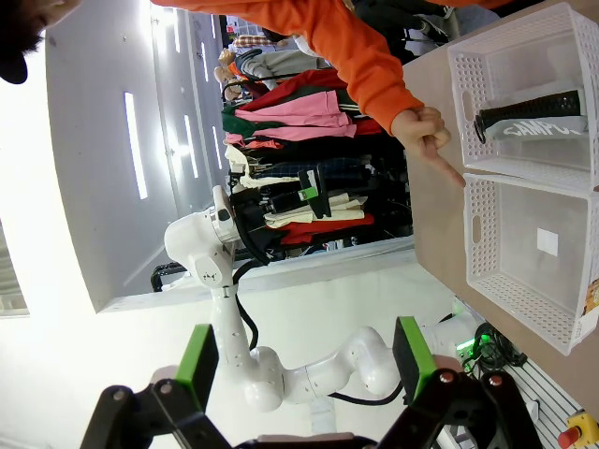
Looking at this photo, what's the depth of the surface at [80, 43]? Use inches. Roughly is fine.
79 inches.

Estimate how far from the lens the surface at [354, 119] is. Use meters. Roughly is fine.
1.84 meters.

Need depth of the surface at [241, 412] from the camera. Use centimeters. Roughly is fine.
208 centimeters.

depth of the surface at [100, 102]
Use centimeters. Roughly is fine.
239 centimeters.

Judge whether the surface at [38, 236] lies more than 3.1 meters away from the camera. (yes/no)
No.

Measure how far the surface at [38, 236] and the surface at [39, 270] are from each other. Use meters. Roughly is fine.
0.26 meters.

